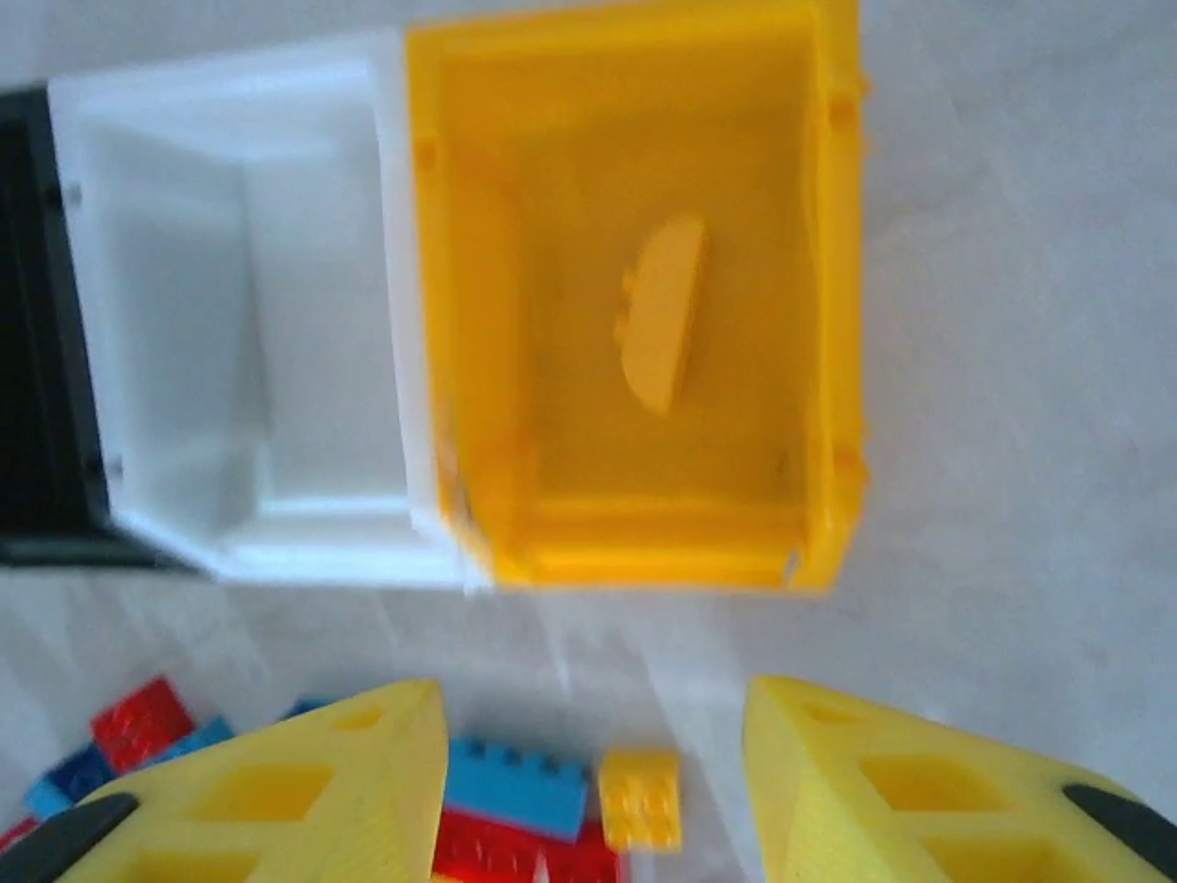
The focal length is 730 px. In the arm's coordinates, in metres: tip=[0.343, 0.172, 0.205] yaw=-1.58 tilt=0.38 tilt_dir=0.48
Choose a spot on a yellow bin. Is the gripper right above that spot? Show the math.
Yellow bin: pixel (626, 552)
Where the gripper would land: (679, 475)
Gap right in the image ≈ -0.017 m
Gap up in the image ≈ -0.022 m
Image right, in the arm's axes = (cos(yaw), sin(yaw)) = (cos(-1.58), sin(-1.58)) = (-0.009, -1.000)
Image up, in the arm's axes = (-sin(yaw), cos(yaw)) = (1.000, -0.009)
Move = gap right × image right + gap up × image up = -0.017 × (-0.009, -1.000) + (-0.022) × (1.000, -0.009) = (-0.022, 0.017) m
Goal = tip + move = (0.343, 0.172) + (-0.022, 0.017) = (0.321, 0.189) m
Length of the move = √((-0.022)² + 0.017²) = 0.028 m
Lined up (within 0.02 m)? 0.028 ≥ 0.02, so no
